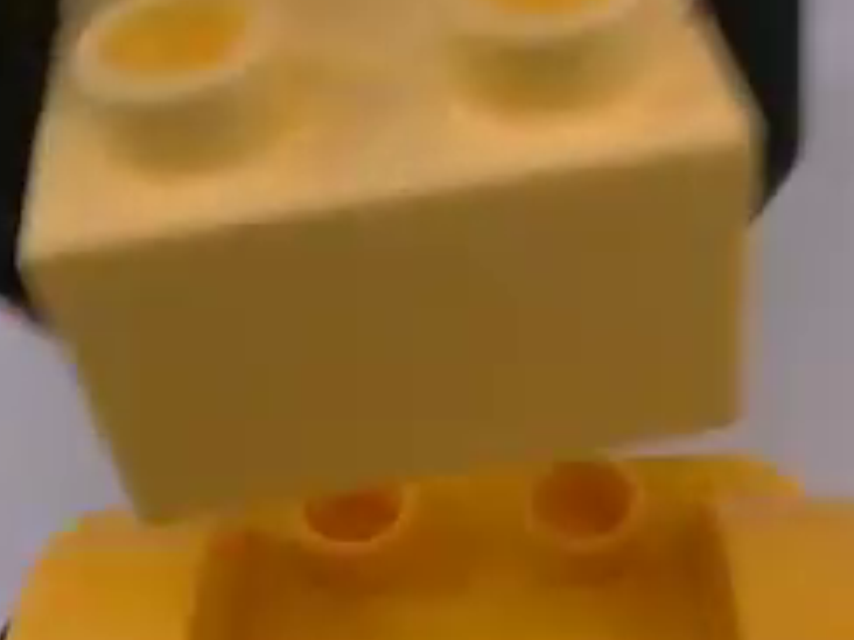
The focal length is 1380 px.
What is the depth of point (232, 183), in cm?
6.2
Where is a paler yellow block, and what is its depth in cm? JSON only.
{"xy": [393, 180], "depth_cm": 6.1}
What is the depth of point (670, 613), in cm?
9.0
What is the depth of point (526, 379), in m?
0.069
